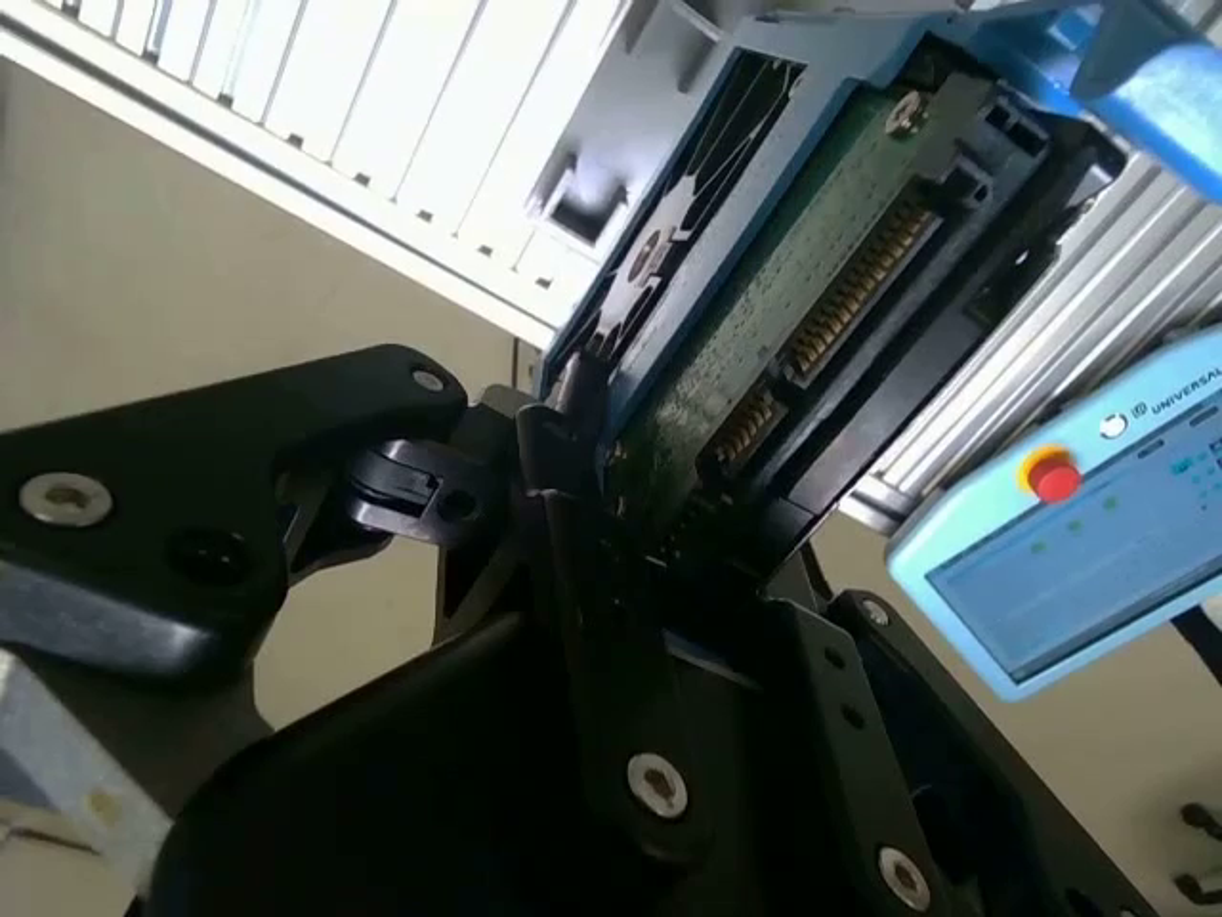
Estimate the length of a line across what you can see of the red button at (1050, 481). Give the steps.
True size ≈ 2.9 cm
Opposite edges: (1034, 492), (1074, 466)
Size in the image = sqrt((1074 - 1034)^2 + (492 - 466)^2) = 48 px
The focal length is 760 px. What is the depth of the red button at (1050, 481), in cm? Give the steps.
Distance from the camera = focal length * true size / size in the image = 760 * 2.9 / 48 = 45.9 cm
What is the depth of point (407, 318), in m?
1.335
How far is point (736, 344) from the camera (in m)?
0.109
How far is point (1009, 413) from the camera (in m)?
0.520
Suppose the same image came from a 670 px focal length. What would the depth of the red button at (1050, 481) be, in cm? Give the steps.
Distance from the camera = focal length * true size / size in the image = 670 * 2.9 / 48 = 40.5 cm
